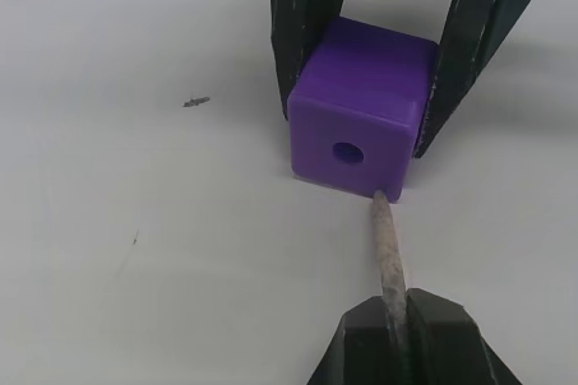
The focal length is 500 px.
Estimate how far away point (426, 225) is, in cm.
12.2
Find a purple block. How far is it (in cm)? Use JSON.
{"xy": [356, 102], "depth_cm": 10.6}
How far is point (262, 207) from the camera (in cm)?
12.4
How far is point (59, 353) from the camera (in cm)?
10.8
